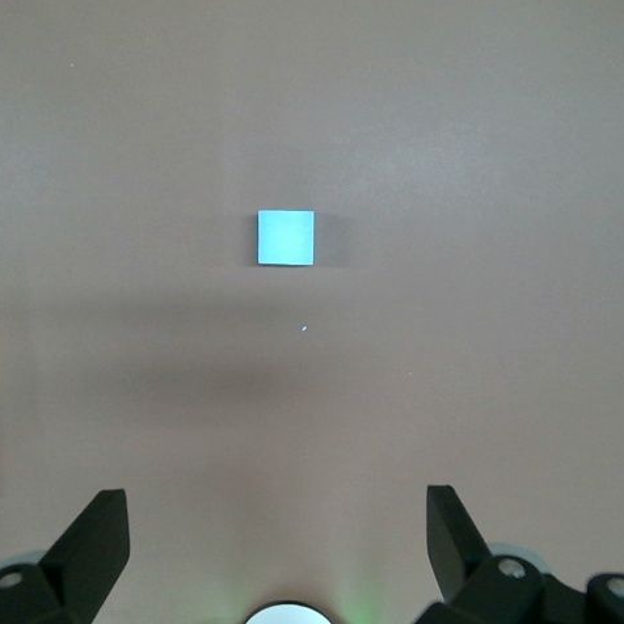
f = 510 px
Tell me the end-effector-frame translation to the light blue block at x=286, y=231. left by 12 mm / up by 101 mm / forward by 407 mm
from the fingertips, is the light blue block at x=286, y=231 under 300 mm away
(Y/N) N
